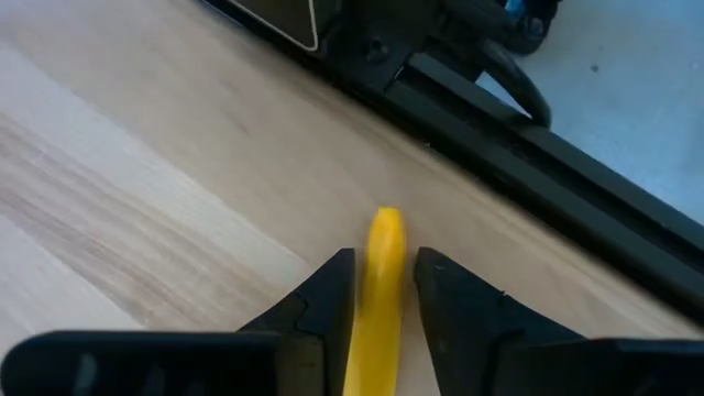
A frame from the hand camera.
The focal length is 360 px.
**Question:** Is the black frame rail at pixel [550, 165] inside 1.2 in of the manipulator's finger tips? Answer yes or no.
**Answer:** No

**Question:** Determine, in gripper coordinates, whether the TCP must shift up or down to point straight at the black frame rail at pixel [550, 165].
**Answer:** Up

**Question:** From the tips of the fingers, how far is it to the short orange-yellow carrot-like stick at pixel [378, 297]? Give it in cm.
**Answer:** About 1.1 cm

